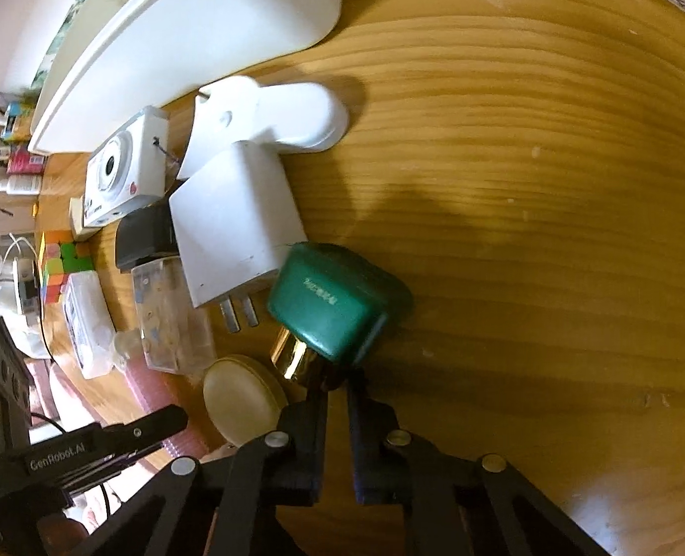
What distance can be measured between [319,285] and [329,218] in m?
0.047

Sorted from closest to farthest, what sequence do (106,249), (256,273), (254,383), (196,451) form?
(256,273) → (254,383) → (196,451) → (106,249)

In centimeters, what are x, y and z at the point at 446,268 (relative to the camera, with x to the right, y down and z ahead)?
(3.8, -0.4, 10.8)

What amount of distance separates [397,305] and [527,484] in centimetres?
6.5

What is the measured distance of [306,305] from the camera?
8.9cm

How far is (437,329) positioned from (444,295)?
0.044 ft

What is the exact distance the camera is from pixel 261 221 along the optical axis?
0.344ft

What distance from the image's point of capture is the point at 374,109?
114 millimetres

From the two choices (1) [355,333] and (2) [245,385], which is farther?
(2) [245,385]

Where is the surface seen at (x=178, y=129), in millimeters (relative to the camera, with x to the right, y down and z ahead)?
(-106, -99, 163)

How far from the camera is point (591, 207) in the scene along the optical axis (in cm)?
8.4

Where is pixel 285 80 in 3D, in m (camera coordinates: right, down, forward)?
(-0.028, -0.100, 0.129)

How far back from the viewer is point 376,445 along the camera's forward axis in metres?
0.077

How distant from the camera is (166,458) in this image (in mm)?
207

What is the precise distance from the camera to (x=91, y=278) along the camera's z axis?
21.7 centimetres

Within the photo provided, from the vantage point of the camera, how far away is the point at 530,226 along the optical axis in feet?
0.311

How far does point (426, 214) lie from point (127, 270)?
0.563 feet

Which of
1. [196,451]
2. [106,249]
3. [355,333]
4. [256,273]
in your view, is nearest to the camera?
[355,333]

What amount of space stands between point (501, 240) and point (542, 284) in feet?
0.073

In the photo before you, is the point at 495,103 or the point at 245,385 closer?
the point at 495,103

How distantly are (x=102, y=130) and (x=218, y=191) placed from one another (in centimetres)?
19.0

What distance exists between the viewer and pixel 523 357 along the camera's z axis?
0.322 feet

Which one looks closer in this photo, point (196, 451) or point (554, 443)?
point (554, 443)
